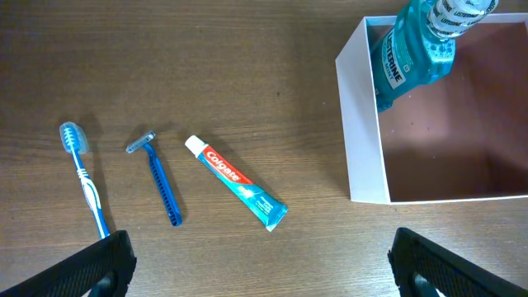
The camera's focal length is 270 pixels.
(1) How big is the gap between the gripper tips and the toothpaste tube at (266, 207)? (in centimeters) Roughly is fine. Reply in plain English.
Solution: Something like 22 cm.
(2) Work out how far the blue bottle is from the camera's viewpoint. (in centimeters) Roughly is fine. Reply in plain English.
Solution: 23 cm.
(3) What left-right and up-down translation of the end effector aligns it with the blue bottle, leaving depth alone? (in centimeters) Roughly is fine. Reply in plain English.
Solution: Shift it 13 cm to the right and 4 cm up.
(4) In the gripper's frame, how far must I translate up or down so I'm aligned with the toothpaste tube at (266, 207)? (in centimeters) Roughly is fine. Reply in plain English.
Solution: The TCP, moving up or down in the end effector's frame to center on the toothpaste tube at (266, 207), needs to go 13 cm down.
